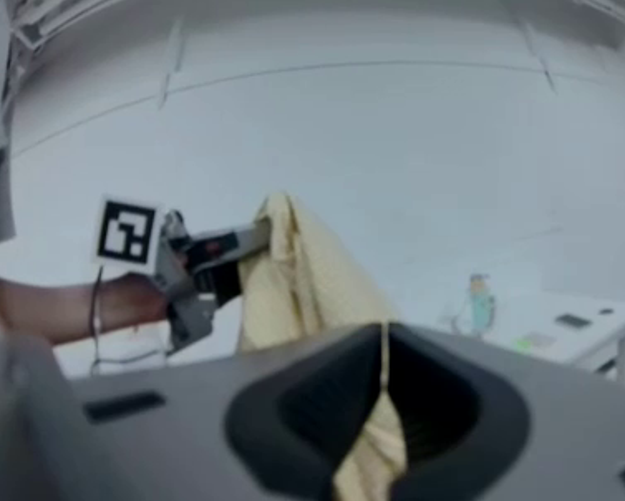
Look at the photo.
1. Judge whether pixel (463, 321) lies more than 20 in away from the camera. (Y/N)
Y
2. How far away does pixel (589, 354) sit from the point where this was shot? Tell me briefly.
Approximately 17.3 in.
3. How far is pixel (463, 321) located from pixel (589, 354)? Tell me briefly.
About 21.1 in apart.
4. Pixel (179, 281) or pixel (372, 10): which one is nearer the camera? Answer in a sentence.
I'd say pixel (179, 281).
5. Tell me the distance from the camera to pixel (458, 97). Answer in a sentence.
It's about 40.6 in away.
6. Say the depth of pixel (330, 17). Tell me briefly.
46.0 in, roughly.
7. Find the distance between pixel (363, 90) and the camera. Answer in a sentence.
The camera is 43.6 in from pixel (363, 90).
